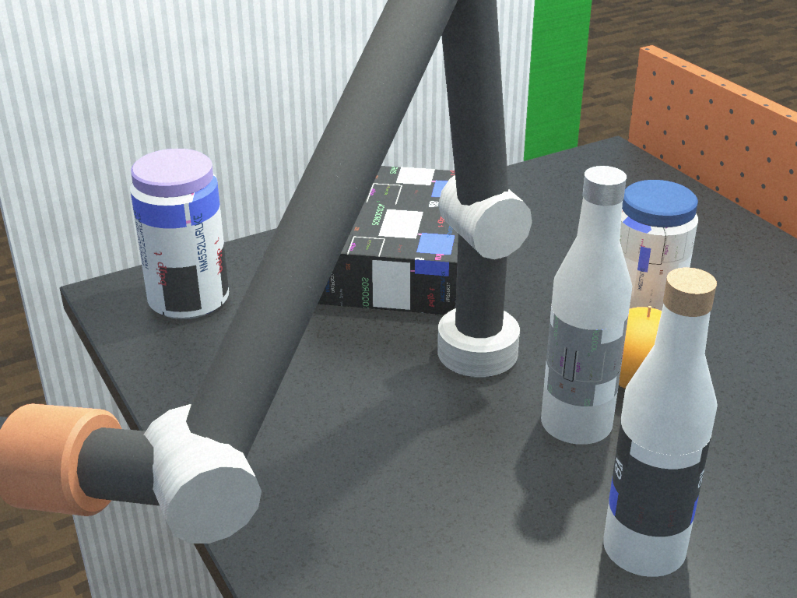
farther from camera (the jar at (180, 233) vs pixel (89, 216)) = pixel (89, 216)
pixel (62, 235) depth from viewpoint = 4.2 feet
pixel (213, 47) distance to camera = 4.2 feet
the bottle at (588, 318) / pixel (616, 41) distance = 11.3 feet
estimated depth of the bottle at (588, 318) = 2.7 feet
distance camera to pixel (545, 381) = 2.9 feet
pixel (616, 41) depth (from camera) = 13.3 feet
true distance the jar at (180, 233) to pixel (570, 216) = 1.5 feet
